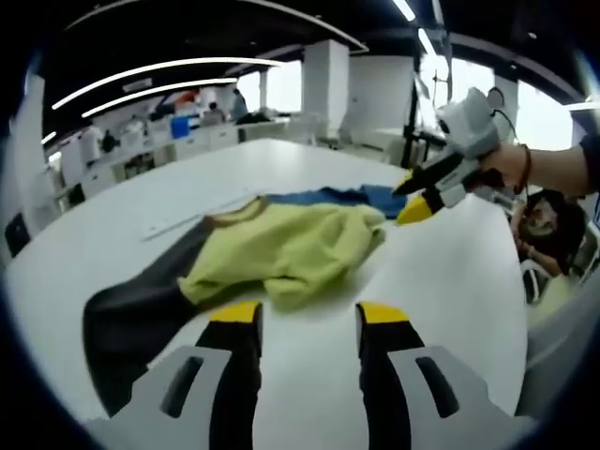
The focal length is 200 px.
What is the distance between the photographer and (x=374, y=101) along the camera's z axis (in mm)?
3873

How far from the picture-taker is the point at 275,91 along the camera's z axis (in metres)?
4.862

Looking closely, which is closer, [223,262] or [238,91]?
[223,262]

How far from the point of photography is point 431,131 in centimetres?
59.2

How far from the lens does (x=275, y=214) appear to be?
0.335 meters

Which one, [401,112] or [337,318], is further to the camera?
[401,112]

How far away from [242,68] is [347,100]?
149.95 inches

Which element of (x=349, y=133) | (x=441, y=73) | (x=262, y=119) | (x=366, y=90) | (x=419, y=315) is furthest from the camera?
(x=366, y=90)

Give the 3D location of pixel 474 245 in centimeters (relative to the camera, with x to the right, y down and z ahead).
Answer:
(30.4, 4.5, 26.5)

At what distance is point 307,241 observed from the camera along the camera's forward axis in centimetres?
20.0

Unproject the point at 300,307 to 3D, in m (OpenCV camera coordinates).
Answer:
(-0.007, 0.088, 0.189)

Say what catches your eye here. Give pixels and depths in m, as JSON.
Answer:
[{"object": "garment", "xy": [272, 248], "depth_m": 0.203}]

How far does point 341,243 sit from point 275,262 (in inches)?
2.79

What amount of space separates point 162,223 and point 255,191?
21.4cm

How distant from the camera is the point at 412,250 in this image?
0.262 meters

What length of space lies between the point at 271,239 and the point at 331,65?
4415 mm

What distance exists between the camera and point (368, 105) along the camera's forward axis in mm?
3997

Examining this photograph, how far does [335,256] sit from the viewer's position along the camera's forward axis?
0.191 metres
